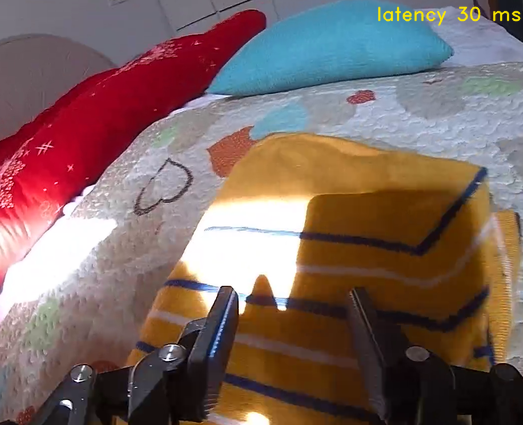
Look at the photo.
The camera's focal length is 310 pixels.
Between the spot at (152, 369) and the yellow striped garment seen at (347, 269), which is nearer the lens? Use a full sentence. Between the yellow striped garment seen at (347, 269) and the spot at (152, 369), the one that comes first in depth is the spot at (152, 369).
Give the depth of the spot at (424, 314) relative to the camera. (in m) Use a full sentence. The image puts the spot at (424, 314) at a depth of 0.119m.
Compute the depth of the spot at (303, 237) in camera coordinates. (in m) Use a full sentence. Looking through the camera, the spot at (303, 237) is about 0.169m away.
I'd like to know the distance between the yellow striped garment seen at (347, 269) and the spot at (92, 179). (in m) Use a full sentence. The Euclidean distance from the yellow striped garment seen at (347, 269) to the spot at (92, 179) measures 0.628m.
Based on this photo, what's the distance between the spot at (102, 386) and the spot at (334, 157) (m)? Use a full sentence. The direct distance between the spot at (102, 386) and the spot at (334, 157) works out to 0.209m.
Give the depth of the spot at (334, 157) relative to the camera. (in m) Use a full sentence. The estimated depth of the spot at (334, 157) from the camera is 0.228m.
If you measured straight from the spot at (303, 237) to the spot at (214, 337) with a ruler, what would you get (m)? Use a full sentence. Taking depth into account, the spot at (303, 237) and the spot at (214, 337) are 0.095m apart.
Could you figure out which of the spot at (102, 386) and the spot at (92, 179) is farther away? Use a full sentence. Of the spot at (102, 386) and the spot at (92, 179), the one farther from the camera is the spot at (92, 179).
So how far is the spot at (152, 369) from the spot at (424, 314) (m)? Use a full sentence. The spot at (152, 369) and the spot at (424, 314) are 0.113m apart.
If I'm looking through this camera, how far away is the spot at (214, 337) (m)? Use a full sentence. The distance from the camera to the spot at (214, 337) is 0.086m.
